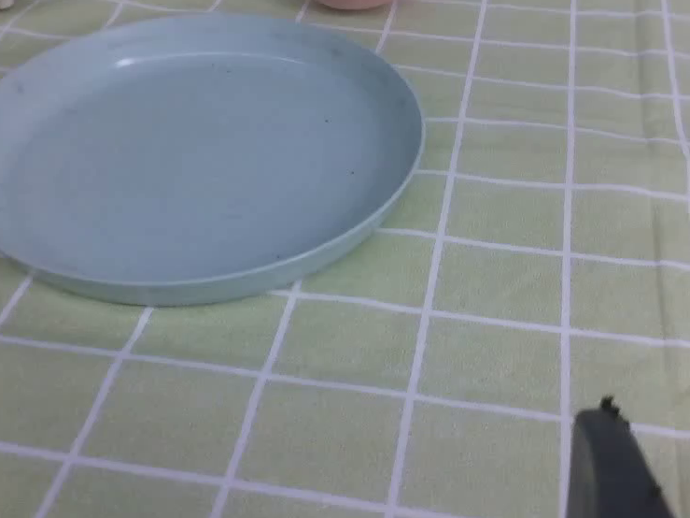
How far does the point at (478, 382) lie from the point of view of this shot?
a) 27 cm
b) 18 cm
a) 27 cm
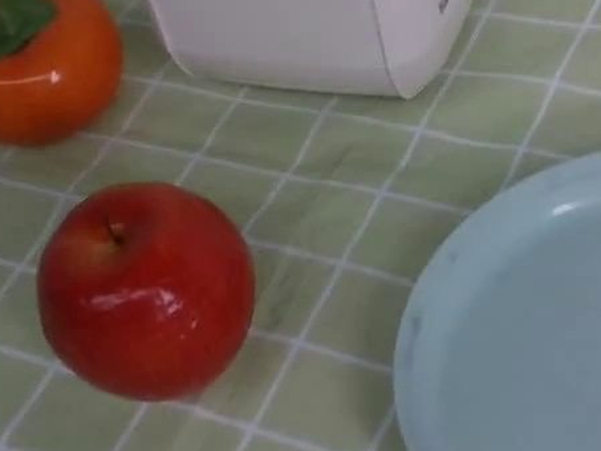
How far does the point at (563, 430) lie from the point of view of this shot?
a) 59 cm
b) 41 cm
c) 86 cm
b) 41 cm
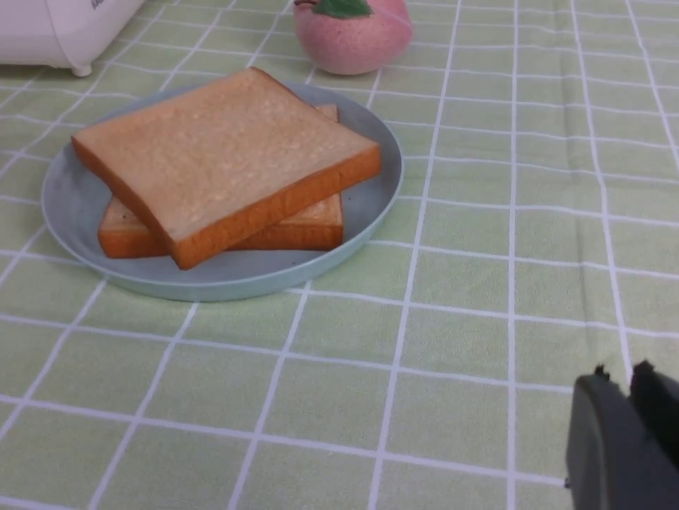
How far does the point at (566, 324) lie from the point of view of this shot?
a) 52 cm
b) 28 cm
b) 28 cm
